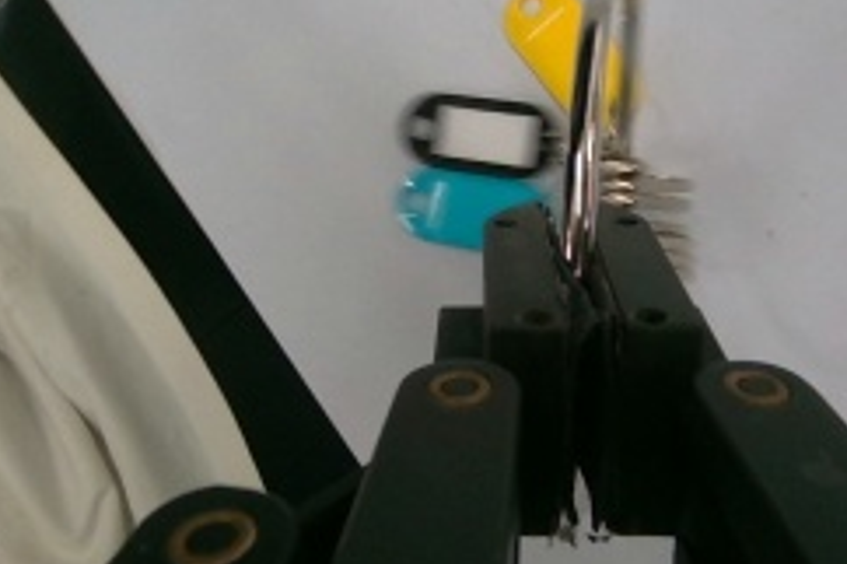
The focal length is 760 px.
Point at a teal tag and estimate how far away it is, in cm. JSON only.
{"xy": [456, 211], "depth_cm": 22.2}
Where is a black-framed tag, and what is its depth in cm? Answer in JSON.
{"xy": [481, 134], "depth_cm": 22.1}
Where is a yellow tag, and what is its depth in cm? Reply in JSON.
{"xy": [551, 36], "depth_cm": 21.5}
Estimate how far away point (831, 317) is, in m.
0.202
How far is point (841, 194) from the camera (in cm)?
20.0
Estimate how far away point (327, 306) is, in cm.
24.2
